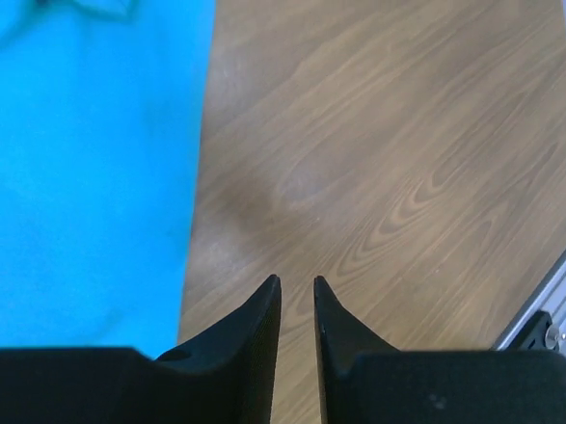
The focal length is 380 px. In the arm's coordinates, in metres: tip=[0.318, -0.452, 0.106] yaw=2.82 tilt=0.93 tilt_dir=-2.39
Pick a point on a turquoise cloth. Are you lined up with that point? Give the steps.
Turquoise cloth: pixel (101, 92)
Where the gripper would land if lowered straight down: (225, 257)
Gap right in the image ≈ -0.060 m
Gap up in the image ≈ 0.083 m
Image right, in the arm's axes = (cos(yaw), sin(yaw)) = (cos(2.82), sin(2.82)) = (-0.949, 0.316)
Image up, in the arm's axes = (-sin(yaw), cos(yaw)) = (-0.316, -0.949)
Move = gap right × image right + gap up × image up = -0.060 × (-0.949, 0.316) + 0.083 × (-0.316, -0.949) = (0.031, -0.098) m
Goal = tip + move = (0.318, -0.452) + (0.031, -0.098) = (0.349, -0.550) m
Length of the move = √(0.031² + (-0.098)²) = 0.103 m
Lined up (within 0.02 m)? 0.103 ≥ 0.02, so no
